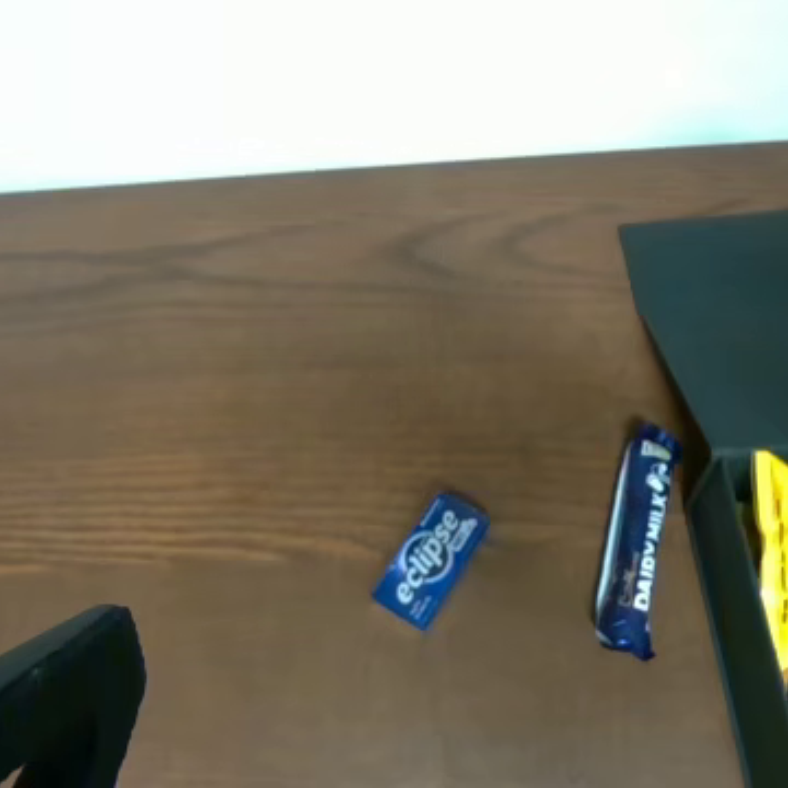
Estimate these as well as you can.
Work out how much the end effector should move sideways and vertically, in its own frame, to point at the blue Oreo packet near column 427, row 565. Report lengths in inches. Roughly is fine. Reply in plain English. The alignment correction needed for the blue Oreo packet near column 427, row 565 in the tool frame is 1 in left and 8 in down.
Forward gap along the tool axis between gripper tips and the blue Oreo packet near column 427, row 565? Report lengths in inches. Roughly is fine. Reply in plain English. The approach depth from the fingertips to the blue Oreo packet near column 427, row 565 is about 11 in.
